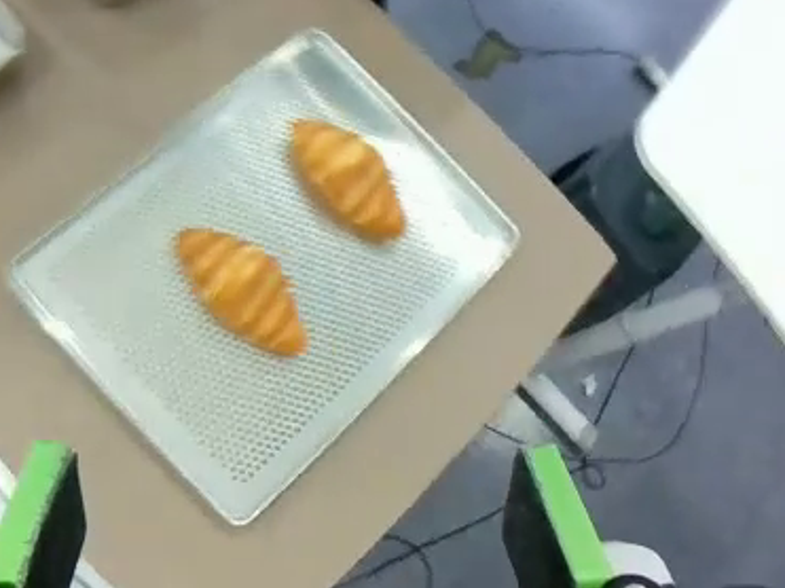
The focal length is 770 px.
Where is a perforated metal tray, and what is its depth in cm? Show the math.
Position in the image: (257, 421)
Edges: (157, 151), (384, 387)
Size in pixels = sqrt((384 - 157)**2 + (387 - 151)**2) = 327 px
Real size ~ 30.4 cm
Distance = focal length * real size / size in pixels = 770 * 30.4 / 327 = 71.6 cm
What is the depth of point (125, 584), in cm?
59.0
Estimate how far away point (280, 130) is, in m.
0.74
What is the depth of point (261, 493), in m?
0.63
